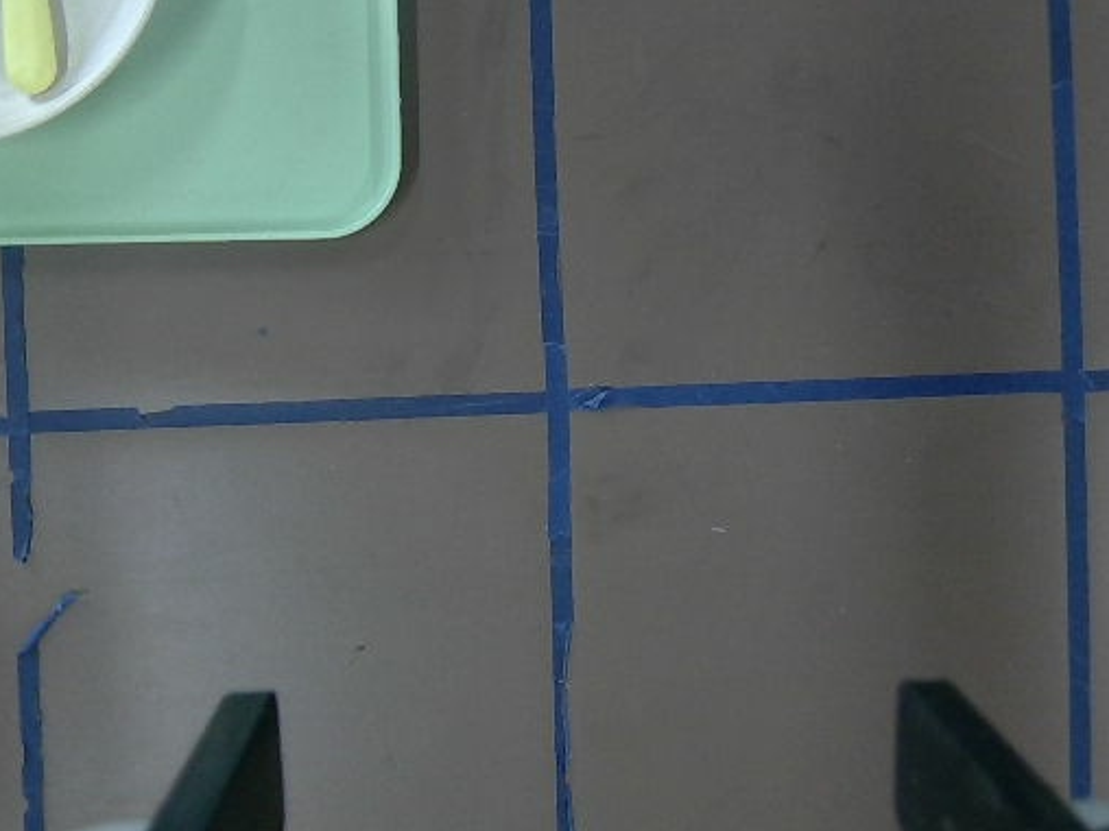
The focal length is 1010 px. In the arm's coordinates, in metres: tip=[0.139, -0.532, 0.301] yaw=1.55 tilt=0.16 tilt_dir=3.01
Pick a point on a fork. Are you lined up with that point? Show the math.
Fork: pixel (29, 31)
Where the gripper would land: (528, 504)
Gap right in the image ~ -0.217 m
Gap up in the image ~ 0.215 m
Image right, in the arm's axes = (cos(yaw), sin(yaw)) = (cos(1.55), sin(1.55)) = (0.021, 1.000)
Image up, in the arm's axes = (-sin(yaw), cos(yaw)) = (-1.000, 0.021)
Move = gap right * image right + gap up * image up = -0.217 * (0.021, 1.000) + 0.215 * (-1.000, 0.021) = (-0.220, -0.212) m
Goal = tip + move = (0.139, -0.532) + (-0.220, -0.212) = (-0.081, -0.744) m
Length of the move = sqrt((-0.220)**2 + (-0.212)**2) = 0.306 m
Lined up (within 0.02 m)? 0.306 >= 0.02, so no
